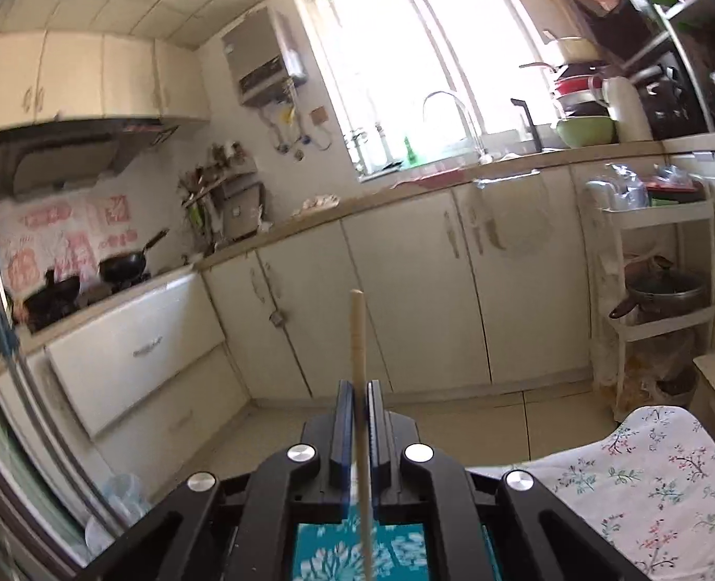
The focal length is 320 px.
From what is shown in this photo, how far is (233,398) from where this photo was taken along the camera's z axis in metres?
1.36

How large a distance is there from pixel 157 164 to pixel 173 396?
59.84 inches

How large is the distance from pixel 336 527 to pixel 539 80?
5.549 ft

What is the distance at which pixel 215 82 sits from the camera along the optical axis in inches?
61.73

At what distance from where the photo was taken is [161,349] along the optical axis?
1.04 m

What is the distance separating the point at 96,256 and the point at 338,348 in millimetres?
1380

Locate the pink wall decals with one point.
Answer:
[68, 239]

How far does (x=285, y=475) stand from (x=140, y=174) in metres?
2.15

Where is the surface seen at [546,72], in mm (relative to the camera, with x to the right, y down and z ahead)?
(833, -1001, 1000)

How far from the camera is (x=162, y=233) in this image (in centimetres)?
126.6

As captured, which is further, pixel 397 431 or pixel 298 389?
pixel 298 389

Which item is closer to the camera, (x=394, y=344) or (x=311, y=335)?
(x=394, y=344)

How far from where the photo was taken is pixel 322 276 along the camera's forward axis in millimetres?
1112

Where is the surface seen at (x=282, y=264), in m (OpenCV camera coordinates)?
(-0.272, -0.096, 1.150)

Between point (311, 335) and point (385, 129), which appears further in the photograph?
point (385, 129)

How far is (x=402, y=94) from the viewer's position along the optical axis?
134.3 cm

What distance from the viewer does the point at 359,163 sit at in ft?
4.93

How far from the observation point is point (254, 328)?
1291 mm
